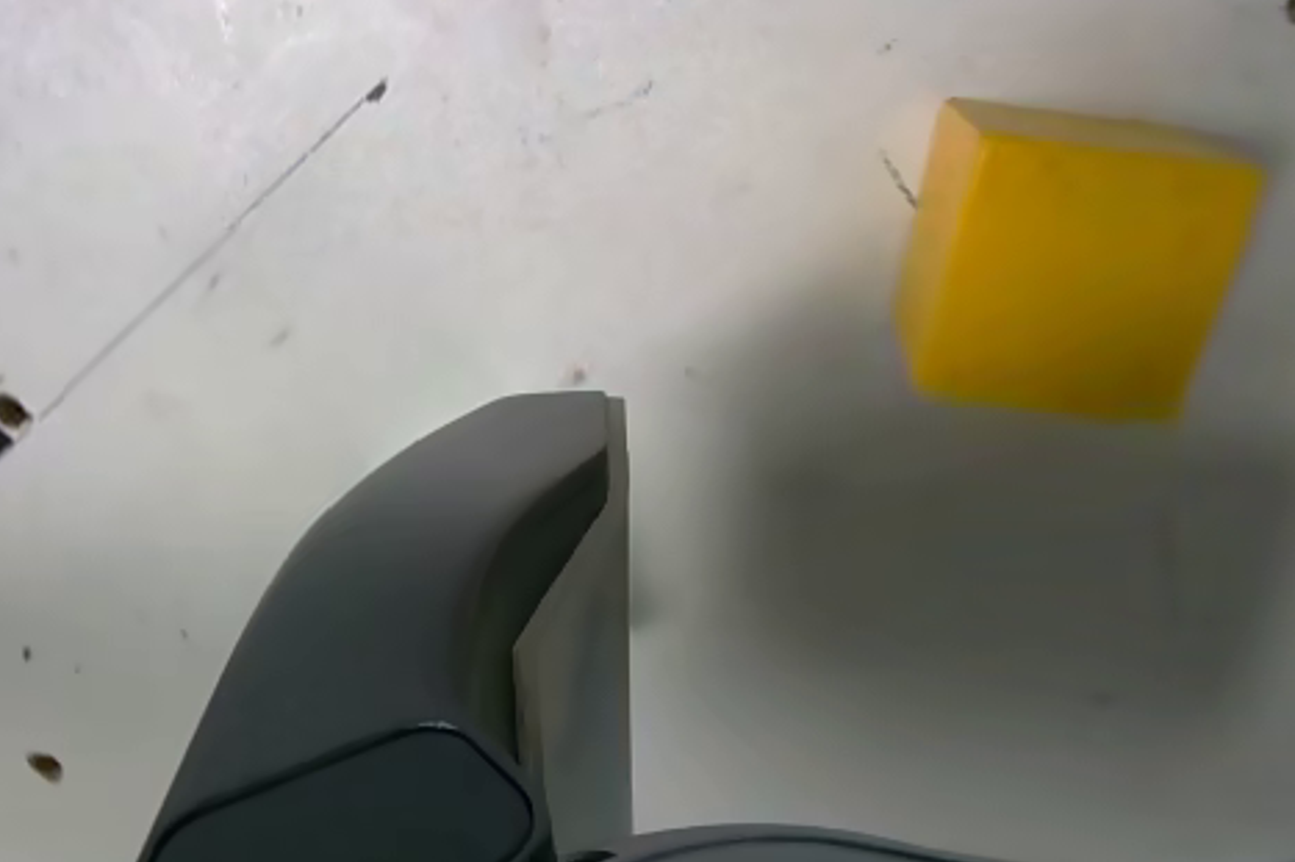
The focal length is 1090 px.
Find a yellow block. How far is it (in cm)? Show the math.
Location: (1074, 256)
Opposite edges: (1052, 409), (1101, 119)
Size in the image = √((1101 - 1052)² + (409 - 119)²) = 294 px
Actual size ≈ 4.6 cm
Depth = focal length · actual size / size in the image = 1090 · 4.6 / 294 = 17.1 cm
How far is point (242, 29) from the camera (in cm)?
19.3
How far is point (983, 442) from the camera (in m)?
0.213
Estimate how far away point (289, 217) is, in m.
0.209
